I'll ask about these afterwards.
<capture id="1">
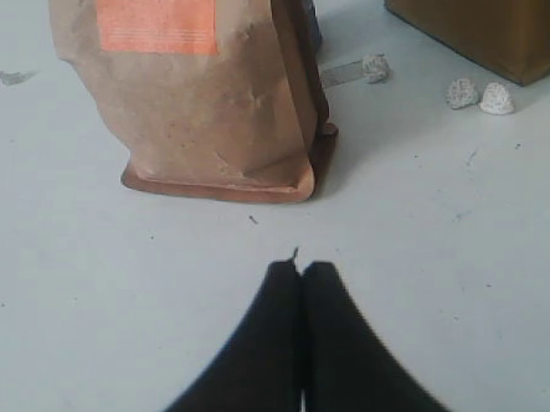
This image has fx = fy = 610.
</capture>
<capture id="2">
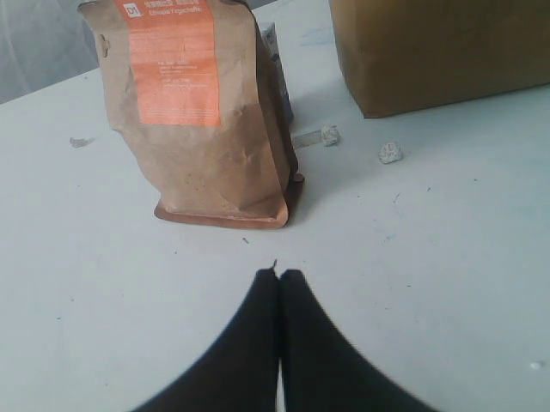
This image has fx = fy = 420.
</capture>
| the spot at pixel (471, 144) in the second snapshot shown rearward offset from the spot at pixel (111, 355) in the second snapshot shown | 9 cm |
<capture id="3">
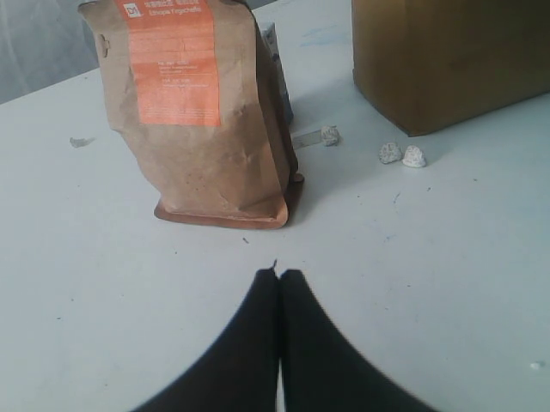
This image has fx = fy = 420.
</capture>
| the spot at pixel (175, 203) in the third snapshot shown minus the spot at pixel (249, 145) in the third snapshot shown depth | 5 cm |
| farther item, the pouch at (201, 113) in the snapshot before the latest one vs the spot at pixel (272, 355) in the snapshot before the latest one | The pouch at (201, 113) in the snapshot before the latest one |
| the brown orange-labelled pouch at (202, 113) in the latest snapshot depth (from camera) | 25 cm |
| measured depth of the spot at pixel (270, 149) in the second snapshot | 27 cm |
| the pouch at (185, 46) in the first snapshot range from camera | 27 cm |
